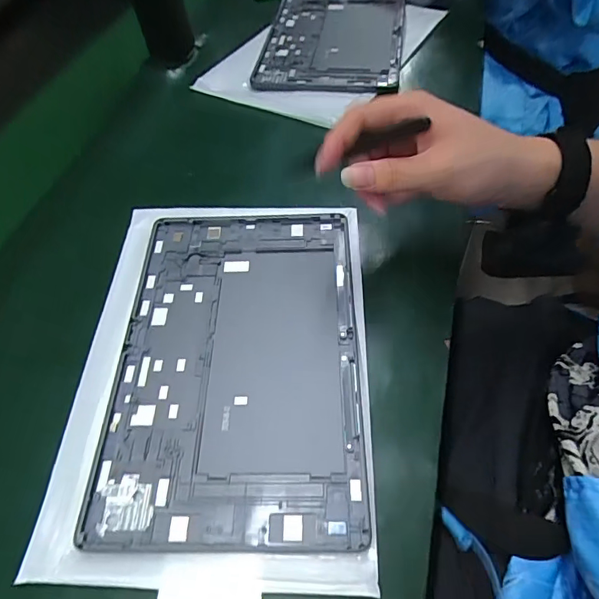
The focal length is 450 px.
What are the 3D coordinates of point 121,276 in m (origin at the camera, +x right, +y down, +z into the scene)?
(-0.146, -0.019, 0.371)

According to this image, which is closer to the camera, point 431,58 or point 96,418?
point 96,418

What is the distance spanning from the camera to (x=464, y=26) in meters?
0.585

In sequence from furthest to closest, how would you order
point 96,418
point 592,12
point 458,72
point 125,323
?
point 458,72 > point 592,12 > point 125,323 > point 96,418

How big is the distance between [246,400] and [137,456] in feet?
0.248

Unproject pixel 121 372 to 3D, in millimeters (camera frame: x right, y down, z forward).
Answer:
(-125, 52, 317)

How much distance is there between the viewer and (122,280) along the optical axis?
0.367 m

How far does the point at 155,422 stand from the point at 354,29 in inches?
26.27

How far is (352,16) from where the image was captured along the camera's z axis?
0.658 meters

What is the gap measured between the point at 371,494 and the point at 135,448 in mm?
149

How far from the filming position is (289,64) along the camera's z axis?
0.560 m

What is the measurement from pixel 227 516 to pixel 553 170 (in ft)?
0.977

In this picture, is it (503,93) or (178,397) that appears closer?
(178,397)

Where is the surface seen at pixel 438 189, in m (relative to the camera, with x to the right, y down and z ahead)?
(0.088, -0.069, 0.285)

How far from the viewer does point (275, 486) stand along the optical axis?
27.1cm

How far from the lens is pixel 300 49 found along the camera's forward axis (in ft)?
1.867

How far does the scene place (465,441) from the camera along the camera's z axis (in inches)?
16.17

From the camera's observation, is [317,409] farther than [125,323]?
No

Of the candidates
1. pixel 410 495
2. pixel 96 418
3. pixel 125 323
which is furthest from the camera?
pixel 125 323

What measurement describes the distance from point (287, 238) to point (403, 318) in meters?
0.118

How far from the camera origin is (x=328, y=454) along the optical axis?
28.1cm

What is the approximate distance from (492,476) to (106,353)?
32.4 centimetres

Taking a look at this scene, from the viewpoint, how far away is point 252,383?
31.2cm
